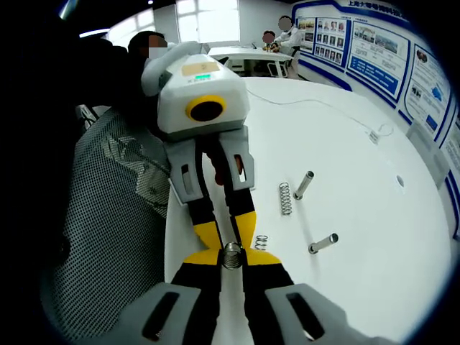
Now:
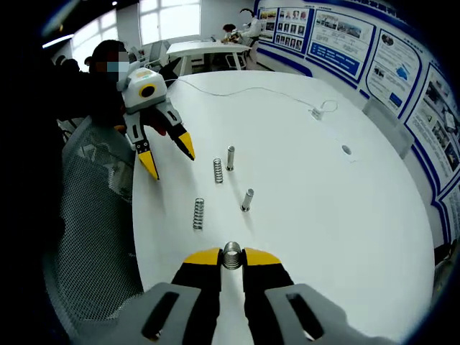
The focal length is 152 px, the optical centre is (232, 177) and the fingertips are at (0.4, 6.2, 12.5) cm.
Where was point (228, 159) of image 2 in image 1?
[301, 186]
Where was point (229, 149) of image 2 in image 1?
[307, 174]
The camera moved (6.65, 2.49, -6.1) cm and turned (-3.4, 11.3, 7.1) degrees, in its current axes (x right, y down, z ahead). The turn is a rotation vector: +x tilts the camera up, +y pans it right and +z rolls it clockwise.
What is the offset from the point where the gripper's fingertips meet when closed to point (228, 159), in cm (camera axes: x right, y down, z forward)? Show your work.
Same point in image 1: (301, 186)
Lens distortion: too large to triangulate
Depth ≈ 28.4 cm
Right of the camera = (x - centre x) * depth / focal length = (228 - 232) * 28.4 / 152 = -0.7 cm
Down from the camera = (y - centre y) * depth / focal length = (159 - 177) * 28.4 / 152 = -3.4 cm
From the fingertips = (right, down, depth) - fingertips = (-0.7, -3.4, 28.4) - (0.4, 6.2, 12.5) = (-1.1, -9.6, 15.9) cm
Between the fingers? no
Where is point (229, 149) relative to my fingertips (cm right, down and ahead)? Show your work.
Same point in image 1: (307, 174)
Lens distortion: too large to triangulate
Depth ≈ 26.2 cm
Right of the camera ≈ -0.5 cm
Down from the camera ≈ -5.0 cm
From the fingertips = (right, down, depth) - fingertips = (-0.5, -5.0, 26.2) - (0.4, 6.2, 12.5) = (-0.9, -11.2, 13.7) cm
Between the fingers? no
